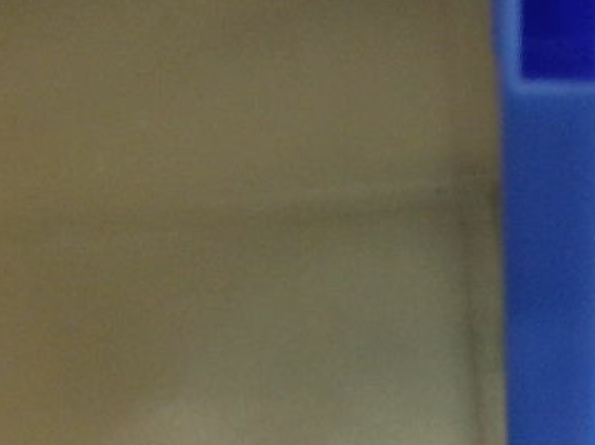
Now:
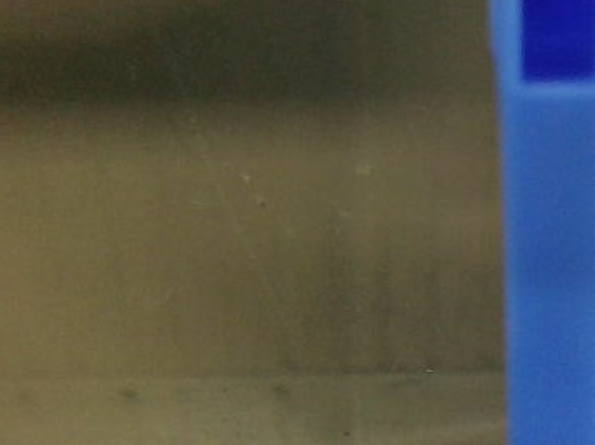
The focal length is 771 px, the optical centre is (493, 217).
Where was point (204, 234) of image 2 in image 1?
out of view
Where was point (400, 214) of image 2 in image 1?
out of view
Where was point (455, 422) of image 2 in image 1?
out of view
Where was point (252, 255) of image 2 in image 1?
out of view
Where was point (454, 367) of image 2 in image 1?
out of view
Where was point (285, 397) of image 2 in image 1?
out of view
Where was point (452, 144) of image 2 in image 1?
out of view
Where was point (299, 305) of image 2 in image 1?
out of view
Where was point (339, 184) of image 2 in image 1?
out of view
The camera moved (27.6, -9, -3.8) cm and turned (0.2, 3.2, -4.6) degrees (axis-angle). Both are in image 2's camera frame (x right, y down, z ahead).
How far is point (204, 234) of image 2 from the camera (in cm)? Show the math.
Match in image 1: out of view, so can't triangulate
Depth by eye ≈ 28.3 cm
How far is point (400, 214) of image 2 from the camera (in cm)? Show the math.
Match in image 1: out of view, so can't triangulate
Depth by eye ≈ 28.9 cm
